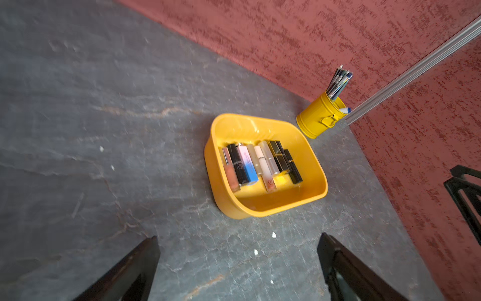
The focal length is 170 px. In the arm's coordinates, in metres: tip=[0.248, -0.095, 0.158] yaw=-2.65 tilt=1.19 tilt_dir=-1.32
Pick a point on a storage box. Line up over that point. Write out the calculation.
Storage box: pixel (233, 129)
Where the gripper would land: (172, 267)
Error right in the image ≈ 0.055 m
Error up in the image ≈ 0.204 m
Image right, in the arm's axes = (cos(yaw), sin(yaw)) = (cos(-2.65), sin(-2.65)) = (-0.882, -0.472)
Image up, in the arm's axes = (-sin(yaw), cos(yaw)) = (0.472, -0.882)
Move = error right × image right + error up × image up = 0.055 × (-0.882, -0.472) + 0.204 × (0.472, -0.882) = (0.048, -0.206) m
New position = tip + move = (0.248, -0.095) + (0.048, -0.206) = (0.296, -0.301) m
Length of the move = √(0.048² + (-0.206)²) = 0.212 m
Lined up before moving (within 0.02 m)? 0.212 ≥ 0.02, so no
